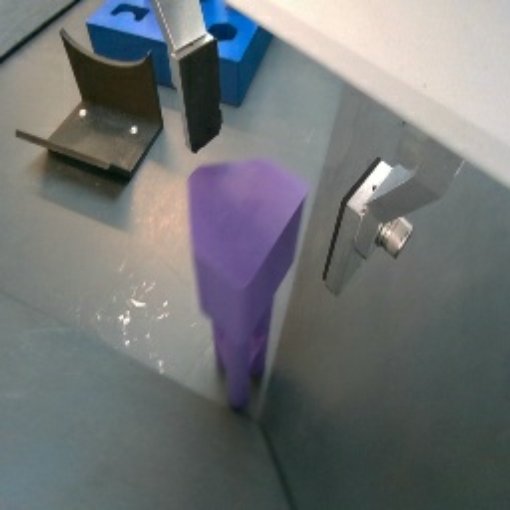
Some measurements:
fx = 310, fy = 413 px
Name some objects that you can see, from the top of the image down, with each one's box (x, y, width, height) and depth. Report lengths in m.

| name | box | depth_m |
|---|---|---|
| blue block with holes | [86, 0, 185, 106] | 0.416 |
| black curved bracket | [16, 30, 147, 149] | 0.394 |
| purple plastic object | [189, 159, 118, 249] | 0.136 |

